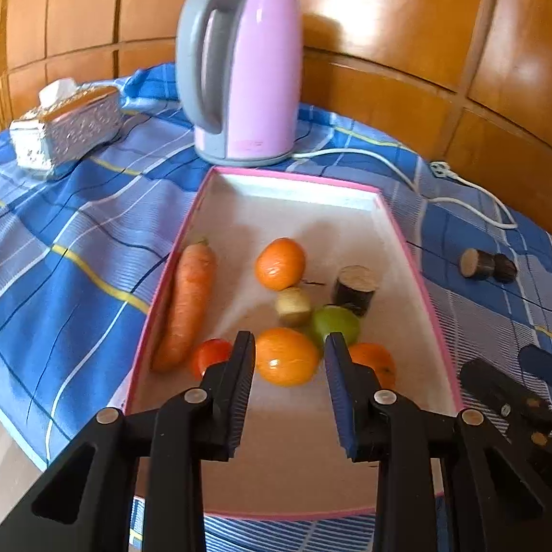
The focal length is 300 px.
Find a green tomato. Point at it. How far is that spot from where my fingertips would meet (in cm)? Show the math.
Where the fingertips would meet: pixel (287, 339), depth ≈ 13.1 cm
Green tomato: pixel (332, 318), depth ≈ 17.8 cm
Forward = object depth - fingertip depth = 17.8 - 13.1 = 4.7 cm
Right of the fingertips ≈ 2.7 cm
Down from the fingertips ≈ 0.0 cm
Total distance = √(forward² + right² + down²) = √(4.7² + 2.7² + 0.0²) = 5.4 cm
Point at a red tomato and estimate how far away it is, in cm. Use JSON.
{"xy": [214, 351], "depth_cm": 15.4}
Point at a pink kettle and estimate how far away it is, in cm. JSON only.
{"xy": [238, 36], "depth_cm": 24.2}
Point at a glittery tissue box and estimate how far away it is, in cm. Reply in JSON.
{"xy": [51, 136], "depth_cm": 26.6}
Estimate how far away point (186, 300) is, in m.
0.18
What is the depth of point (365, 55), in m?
0.40
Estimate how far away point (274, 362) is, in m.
0.15
